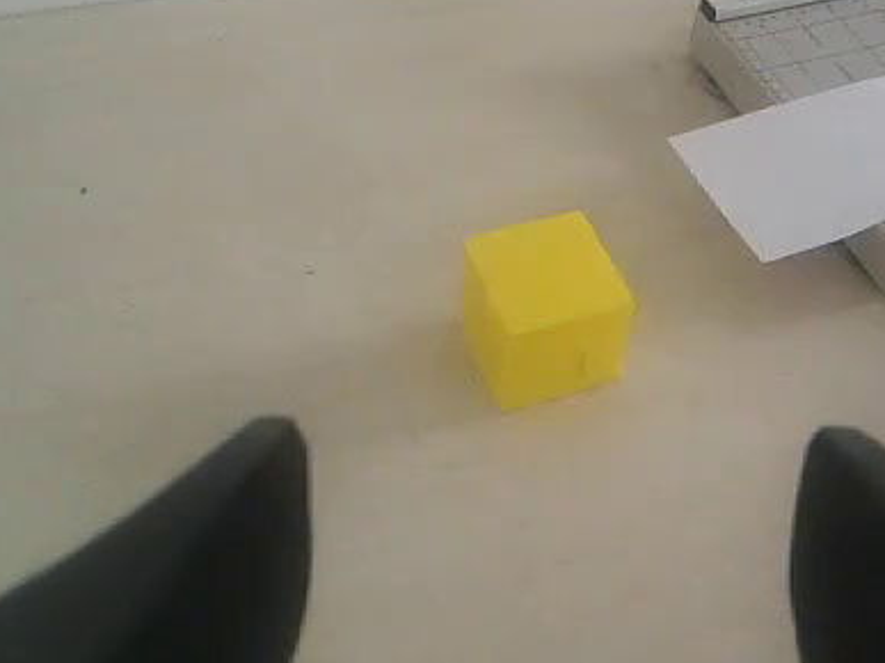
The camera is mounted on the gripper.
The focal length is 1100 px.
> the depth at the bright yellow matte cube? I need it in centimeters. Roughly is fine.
49
